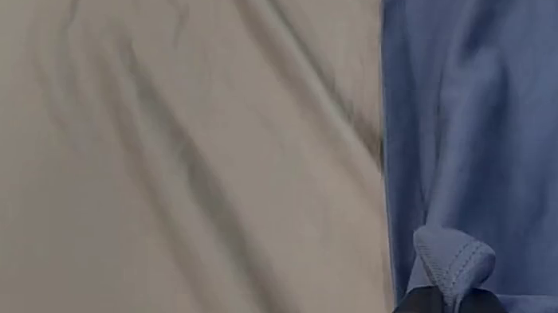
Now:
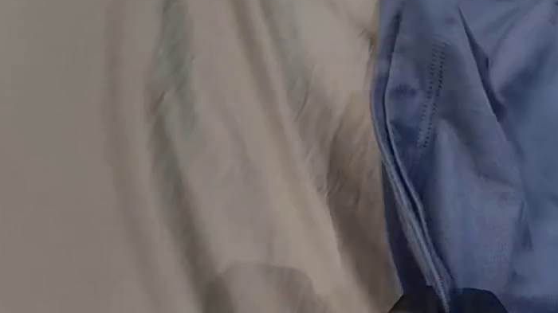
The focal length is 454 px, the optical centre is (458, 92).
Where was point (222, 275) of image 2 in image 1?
[277, 268]
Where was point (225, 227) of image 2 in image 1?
[275, 214]
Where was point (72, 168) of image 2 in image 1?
[106, 196]
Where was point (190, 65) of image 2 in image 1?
[212, 78]
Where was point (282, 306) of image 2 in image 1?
[353, 279]
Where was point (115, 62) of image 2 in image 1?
[135, 94]
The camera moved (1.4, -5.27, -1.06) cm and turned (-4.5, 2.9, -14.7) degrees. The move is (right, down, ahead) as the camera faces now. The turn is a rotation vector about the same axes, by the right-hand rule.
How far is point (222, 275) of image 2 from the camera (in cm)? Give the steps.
Match in image 1: (277, 268)
Lens distortion: too large to triangulate
Depth by eye ≈ 19.3 cm
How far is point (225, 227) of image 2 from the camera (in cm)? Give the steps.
Match in image 1: (275, 214)
Lens distortion: too large to triangulate
Depth by eye ≈ 20.9 cm
